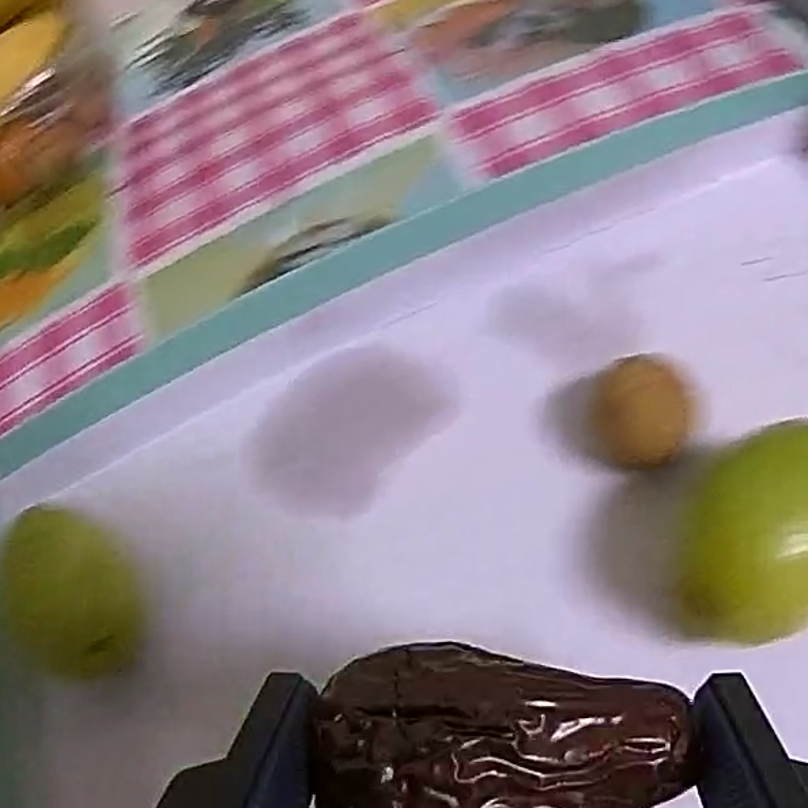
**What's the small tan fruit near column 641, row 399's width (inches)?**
Approximately 0.9 inches.

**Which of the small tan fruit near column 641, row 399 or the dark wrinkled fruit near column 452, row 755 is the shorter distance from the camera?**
That's the dark wrinkled fruit.

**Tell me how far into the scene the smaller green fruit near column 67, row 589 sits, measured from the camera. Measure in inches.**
Approximately 7.2 inches.

